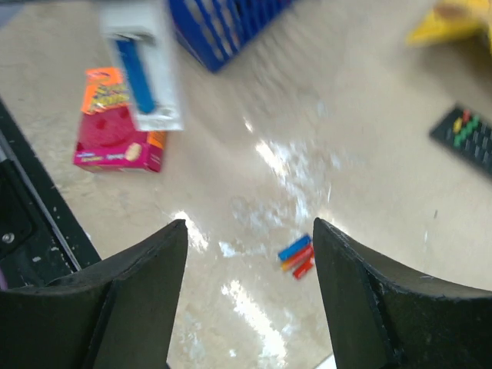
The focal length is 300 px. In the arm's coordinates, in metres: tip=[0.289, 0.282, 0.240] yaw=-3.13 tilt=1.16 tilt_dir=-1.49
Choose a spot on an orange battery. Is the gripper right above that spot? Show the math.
Orange battery: pixel (304, 253)
Spot straight below the gripper: (281, 253)
Offset right in the image ≈ 0.027 m
Offset up in the image ≈ 0.000 m
Image right, in the arm's axes = (cos(yaw), sin(yaw)) = (cos(-3.13), sin(-3.13)) = (-1.000, -0.012)
Image up, in the arm's axes = (-sin(yaw), cos(yaw)) = (0.012, -1.000)
Move = offset right × image right + offset up × image up = 0.027 × (-1.000, -0.012) + 0.000 × (0.012, -1.000) = (-0.027, 0.000) m
New position = tip + move = (0.289, 0.282) + (-0.027, 0.000) = (0.262, 0.282) m
Distance to move = √((-0.027)² + 0.000²) = 0.027 m
Lined up (within 0.02 m)? 0.027 ≥ 0.02, so no
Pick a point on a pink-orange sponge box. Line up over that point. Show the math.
Pink-orange sponge box: pixel (110, 144)
Spot straight below the gripper: (281, 253)
Offset right in the image ≈ -0.208 m
Offset up in the image ≈ 0.134 m
Image right, in the arm's axes = (cos(yaw), sin(yaw)) = (cos(-3.13), sin(-3.13)) = (-1.000, -0.012)
Image up, in the arm's axes = (-sin(yaw), cos(yaw)) = (0.012, -1.000)
Move = offset right × image right + offset up × image up = -0.208 × (-1.000, -0.012) + 0.134 × (0.012, -1.000) = (0.210, -0.132) m
New position = tip + move = (0.289, 0.282) + (0.210, -0.132) = (0.499, 0.150) m
Distance to move = √(0.210² + (-0.132)²) = 0.248 m
Lined up before moving (within 0.02 m)? 0.248 ≥ 0.02, so no
